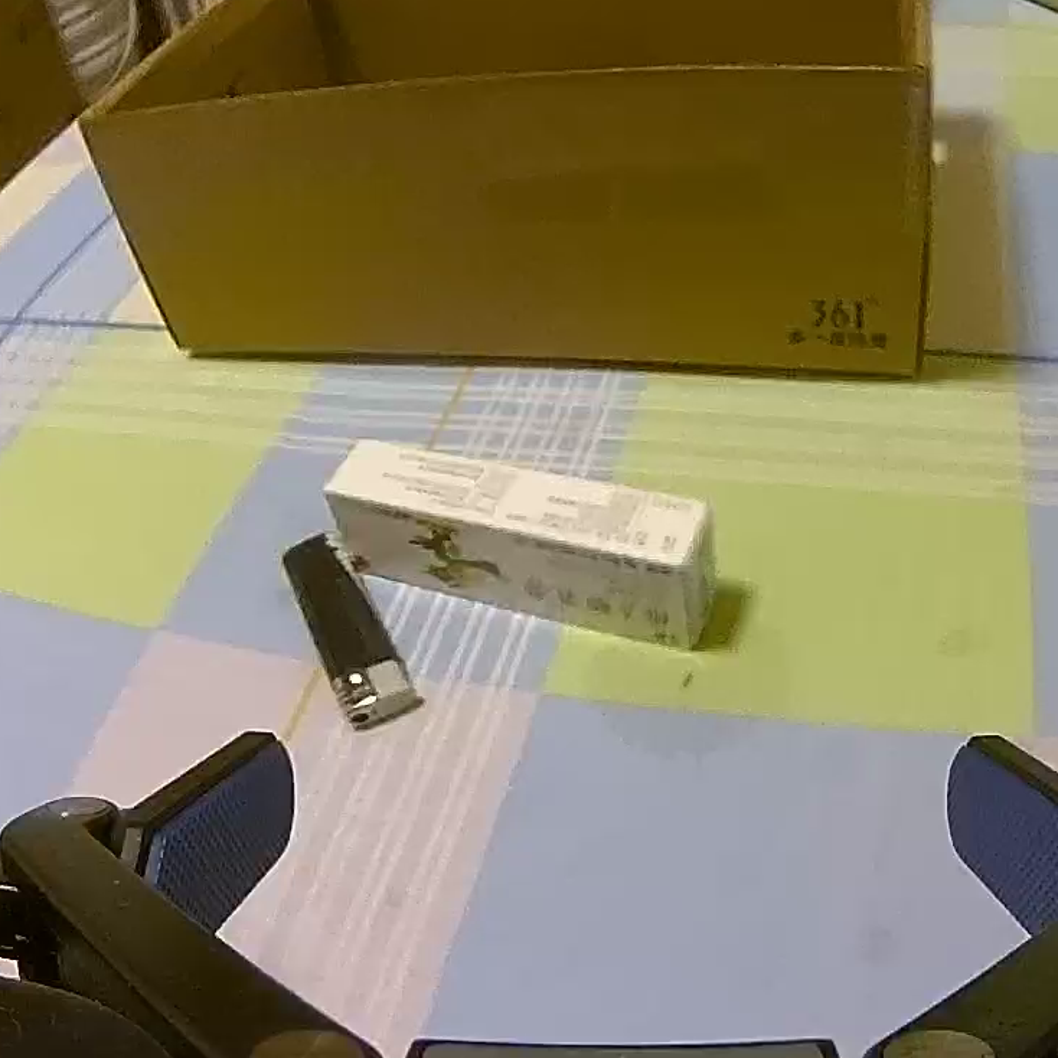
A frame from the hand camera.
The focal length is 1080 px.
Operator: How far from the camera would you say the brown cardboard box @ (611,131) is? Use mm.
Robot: ~347 mm
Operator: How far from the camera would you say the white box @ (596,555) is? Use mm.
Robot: ~312 mm
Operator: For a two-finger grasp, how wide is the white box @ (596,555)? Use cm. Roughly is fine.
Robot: ~4 cm
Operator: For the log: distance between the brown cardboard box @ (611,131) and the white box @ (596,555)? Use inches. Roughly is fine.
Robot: ~6 in
